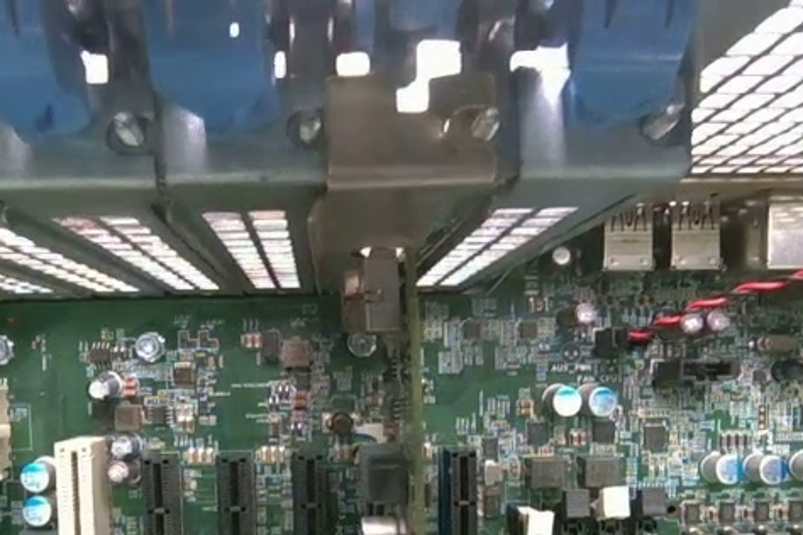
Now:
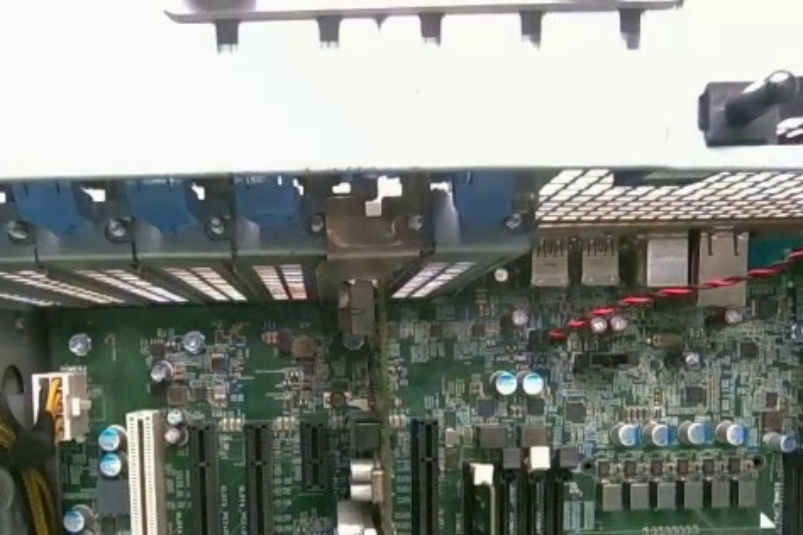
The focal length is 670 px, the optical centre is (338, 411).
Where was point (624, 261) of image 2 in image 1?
[726, 237]
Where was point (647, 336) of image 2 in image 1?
[750, 338]
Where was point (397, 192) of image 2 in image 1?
[454, 66]
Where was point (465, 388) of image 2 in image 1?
[510, 407]
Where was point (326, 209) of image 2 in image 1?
[325, 99]
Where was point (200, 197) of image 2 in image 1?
[98, 78]
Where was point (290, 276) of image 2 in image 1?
[273, 249]
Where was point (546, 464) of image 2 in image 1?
[624, 512]
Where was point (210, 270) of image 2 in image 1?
[139, 225]
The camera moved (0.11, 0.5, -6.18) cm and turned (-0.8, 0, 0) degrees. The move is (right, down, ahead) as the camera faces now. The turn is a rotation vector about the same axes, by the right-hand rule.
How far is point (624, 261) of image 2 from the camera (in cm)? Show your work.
Match in image 1: (726, 237)
Lens distortion: small
With the camera's turn undone = (726, 237) rotated by (0.8, 0, 0) degrees = (727, 227)
Disparity in x = 727 - 624 = 103 px
Pixels from centre = 727 - 338 = 389 px
Depth = (focal length * move right - pixels from centre * move ahead) / disparity = (670 * 0.11 - 389 * (-6.18)) / 103 = (73.7 - (-2404.02)) / 103 = 2477.72 / 103 = 24.1 cm
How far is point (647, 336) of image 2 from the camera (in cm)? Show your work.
Match in image 1: (750, 338)
Lens distortion: small
With the camera's turn undone = (750, 338) rotated by (0.8, 0, 0) degrees = (751, 329)
Disparity in x = 751 - 647 = 104 px
Pixels from centre = 751 - 338 = 413 px
Depth = (focal length * move right - pixels from centre * move ahead) / disparity = (670 * 0.11 - 413 * (-6.18)) / 104 = (73.7 - (-2552.34)) / 104 = 2626.04 / 104 = 25.3 cm
